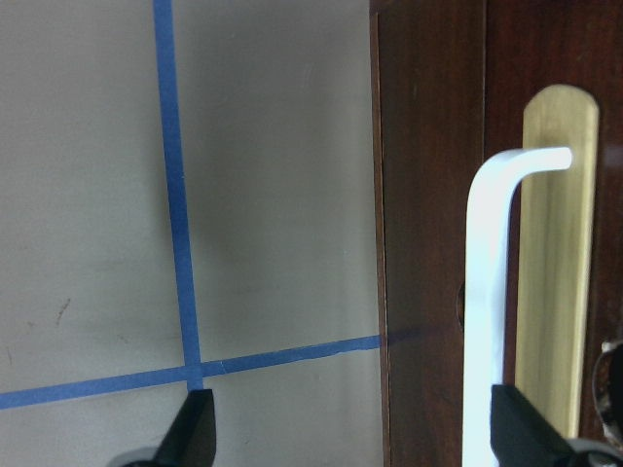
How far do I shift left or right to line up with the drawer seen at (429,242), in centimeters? Looks like 5 cm to the right.
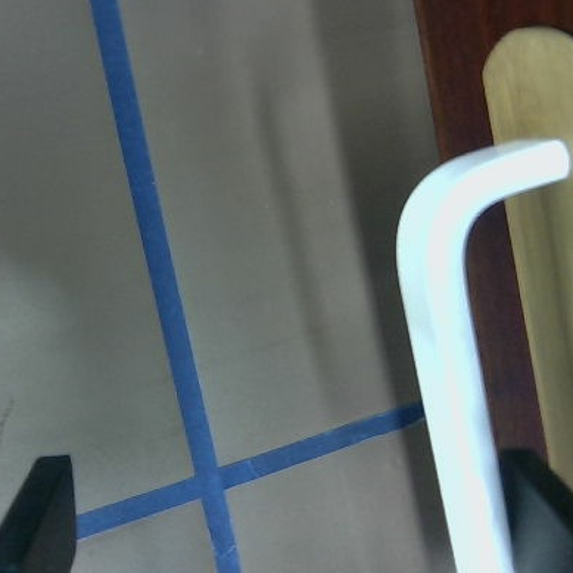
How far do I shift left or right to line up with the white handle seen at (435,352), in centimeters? Looks like 3 cm to the right.
